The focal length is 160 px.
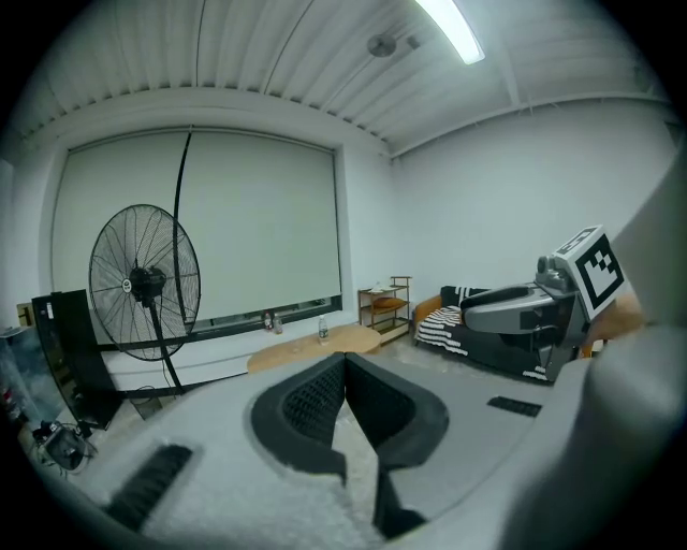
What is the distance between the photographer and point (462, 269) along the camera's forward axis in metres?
1.853

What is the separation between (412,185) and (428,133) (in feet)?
2.659

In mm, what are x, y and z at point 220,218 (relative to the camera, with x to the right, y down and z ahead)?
(-1172, -536, 1275)

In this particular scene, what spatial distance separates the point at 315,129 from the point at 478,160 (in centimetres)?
206.7

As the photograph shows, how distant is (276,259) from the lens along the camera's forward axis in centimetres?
163.0

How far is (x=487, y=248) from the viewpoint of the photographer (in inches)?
61.91

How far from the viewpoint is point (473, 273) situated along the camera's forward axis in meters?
1.734

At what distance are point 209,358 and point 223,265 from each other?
0.855m

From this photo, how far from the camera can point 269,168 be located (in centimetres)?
150.5

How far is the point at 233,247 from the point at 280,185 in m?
0.847

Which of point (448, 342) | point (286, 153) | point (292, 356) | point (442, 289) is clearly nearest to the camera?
point (292, 356)

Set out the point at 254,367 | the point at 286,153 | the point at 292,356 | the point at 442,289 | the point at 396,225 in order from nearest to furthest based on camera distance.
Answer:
1. the point at 254,367
2. the point at 292,356
3. the point at 286,153
4. the point at 442,289
5. the point at 396,225

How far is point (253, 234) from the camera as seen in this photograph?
1478 millimetres

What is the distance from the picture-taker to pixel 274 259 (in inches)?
63.57

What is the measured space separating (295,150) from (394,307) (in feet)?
7.574

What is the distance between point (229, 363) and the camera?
1.182 meters

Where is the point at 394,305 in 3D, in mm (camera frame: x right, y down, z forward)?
(638, 389, 1990)

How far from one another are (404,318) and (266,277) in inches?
76.53

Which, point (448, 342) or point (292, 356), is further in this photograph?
point (448, 342)

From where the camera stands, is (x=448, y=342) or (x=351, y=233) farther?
(x=351, y=233)

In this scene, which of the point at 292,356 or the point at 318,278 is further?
the point at 318,278

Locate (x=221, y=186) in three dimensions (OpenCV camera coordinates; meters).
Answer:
(-1.194, -0.866, 1.243)

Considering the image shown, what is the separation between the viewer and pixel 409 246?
2.414 meters
